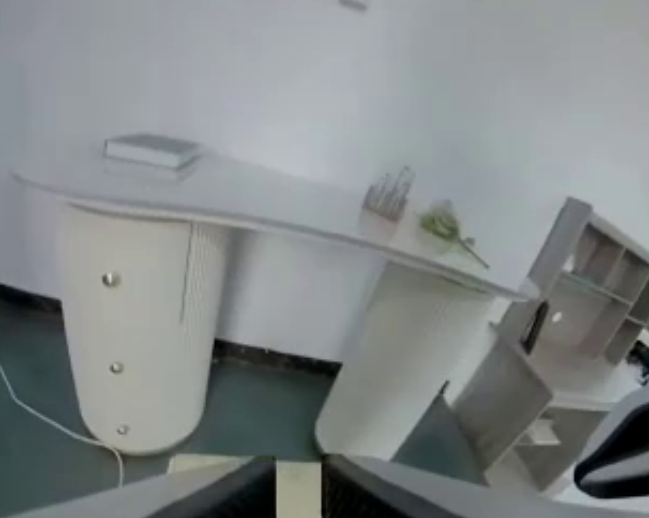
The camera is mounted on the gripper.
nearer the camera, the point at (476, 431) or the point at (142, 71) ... the point at (142, 71)
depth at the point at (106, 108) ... 842 mm
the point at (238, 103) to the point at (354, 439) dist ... 1047 mm
